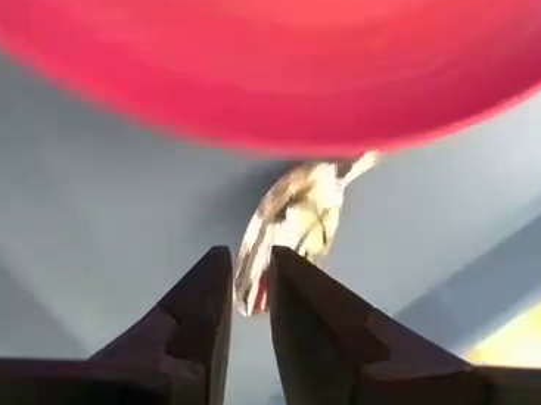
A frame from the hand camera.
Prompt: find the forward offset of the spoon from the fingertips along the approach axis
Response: I'd say 3.8 centimetres.

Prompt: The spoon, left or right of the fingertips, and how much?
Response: 1.8 centimetres to the right, roughly.

